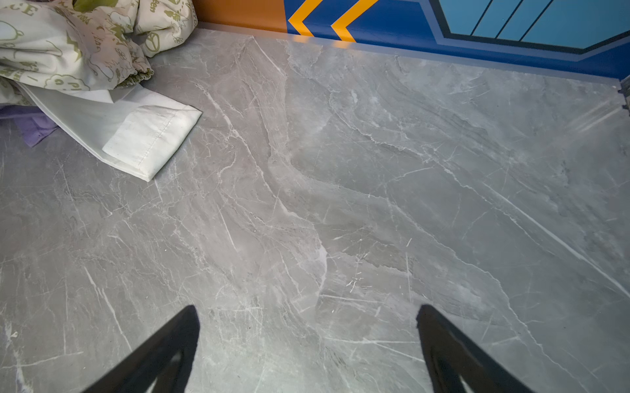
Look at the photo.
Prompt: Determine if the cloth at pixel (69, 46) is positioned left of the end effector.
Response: yep

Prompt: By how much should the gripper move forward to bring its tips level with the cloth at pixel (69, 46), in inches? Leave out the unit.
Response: 10.3

